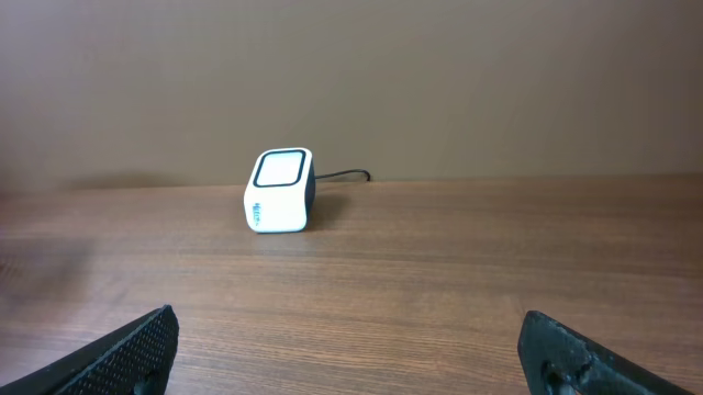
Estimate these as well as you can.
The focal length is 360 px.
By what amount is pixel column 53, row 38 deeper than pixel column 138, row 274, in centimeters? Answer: 17.9
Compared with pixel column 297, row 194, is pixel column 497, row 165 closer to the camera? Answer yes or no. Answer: no
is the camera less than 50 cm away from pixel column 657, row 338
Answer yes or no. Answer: yes
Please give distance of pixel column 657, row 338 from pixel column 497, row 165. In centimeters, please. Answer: 34.1
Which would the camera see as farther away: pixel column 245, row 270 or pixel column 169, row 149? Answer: pixel column 169, row 149
